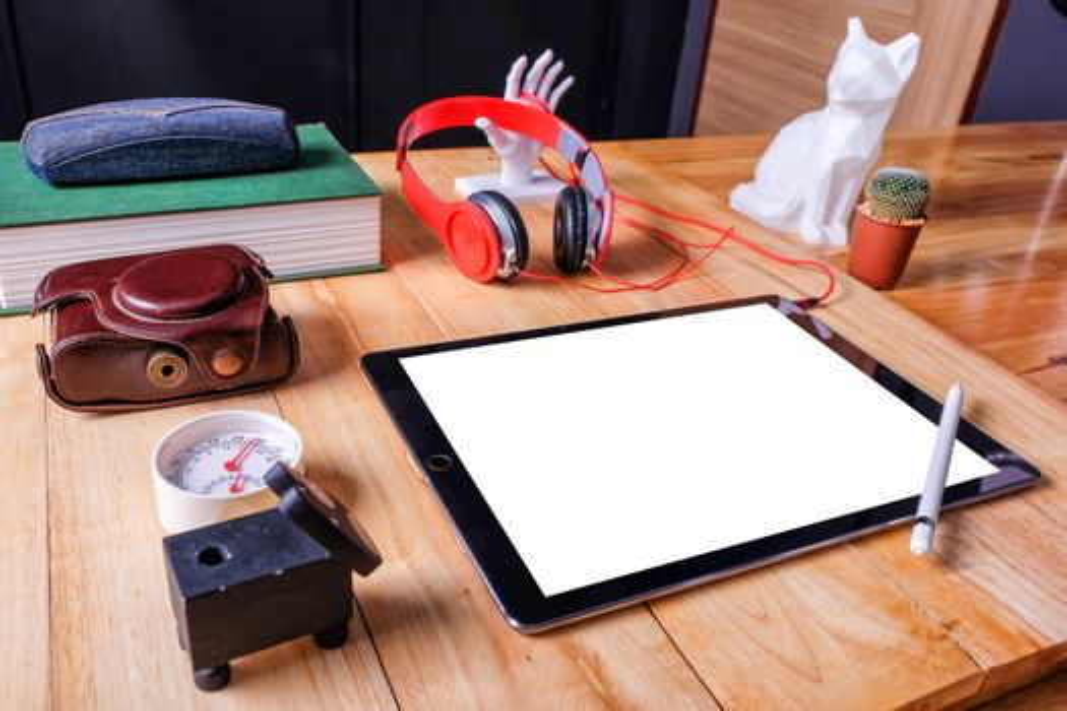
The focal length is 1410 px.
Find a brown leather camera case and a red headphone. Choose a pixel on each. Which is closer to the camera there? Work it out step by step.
Brown leather camera case: at (161, 330), depth ≈ 70.8 cm
Red headphone: at (494, 214), depth ≈ 86.4 cm
Comparison: 70.8 < 86.4
Answer: brown leather camera case
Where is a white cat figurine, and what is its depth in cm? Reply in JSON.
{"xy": [830, 143], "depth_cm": 97.6}
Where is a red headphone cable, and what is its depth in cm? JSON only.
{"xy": [685, 244], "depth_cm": 96.7}
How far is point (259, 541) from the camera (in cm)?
60.7
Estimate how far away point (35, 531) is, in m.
0.657
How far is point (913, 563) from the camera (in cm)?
67.9
